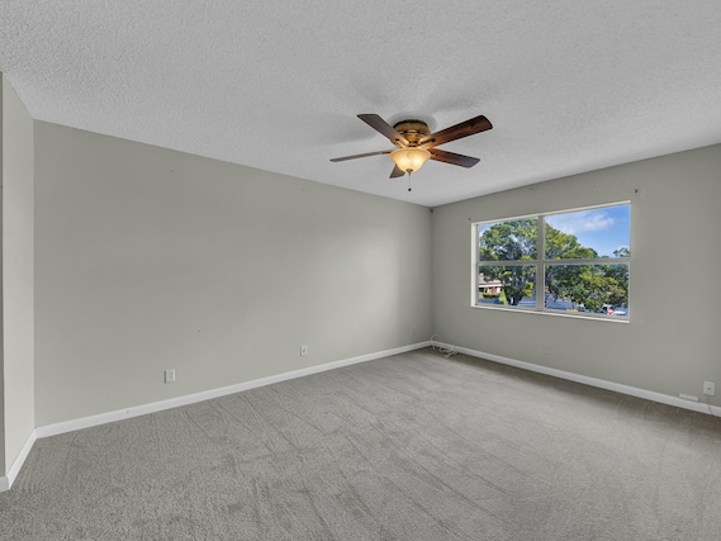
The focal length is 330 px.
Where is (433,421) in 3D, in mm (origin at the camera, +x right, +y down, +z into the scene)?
(644, 1306, 2808)

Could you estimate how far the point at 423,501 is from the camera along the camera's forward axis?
72.9 inches

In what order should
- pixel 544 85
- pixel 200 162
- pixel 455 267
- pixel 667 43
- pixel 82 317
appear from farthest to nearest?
pixel 455 267, pixel 200 162, pixel 82 317, pixel 544 85, pixel 667 43

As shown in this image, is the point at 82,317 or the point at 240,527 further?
the point at 82,317

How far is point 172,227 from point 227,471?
86.2 inches

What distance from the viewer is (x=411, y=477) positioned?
2065 mm

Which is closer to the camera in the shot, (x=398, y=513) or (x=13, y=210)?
(x=398, y=513)

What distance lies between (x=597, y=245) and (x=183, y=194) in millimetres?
4464

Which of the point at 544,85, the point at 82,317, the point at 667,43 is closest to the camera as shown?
the point at 667,43

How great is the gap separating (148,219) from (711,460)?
4733mm

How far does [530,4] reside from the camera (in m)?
1.37

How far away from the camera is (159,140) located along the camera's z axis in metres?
2.94

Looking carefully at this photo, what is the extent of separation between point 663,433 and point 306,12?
3.74 meters

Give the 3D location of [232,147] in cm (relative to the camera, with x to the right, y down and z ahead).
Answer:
(-117, -114, 308)

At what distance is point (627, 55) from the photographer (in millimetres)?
1652

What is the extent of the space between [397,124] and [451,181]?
1798 millimetres

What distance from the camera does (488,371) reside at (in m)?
4.07

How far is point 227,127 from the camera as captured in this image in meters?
2.65

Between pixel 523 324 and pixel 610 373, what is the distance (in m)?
1.03

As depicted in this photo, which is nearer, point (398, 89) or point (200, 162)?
point (398, 89)

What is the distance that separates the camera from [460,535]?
1.60 metres

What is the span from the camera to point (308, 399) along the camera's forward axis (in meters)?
3.29

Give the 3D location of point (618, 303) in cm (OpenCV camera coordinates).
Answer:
(283, 36, 346)
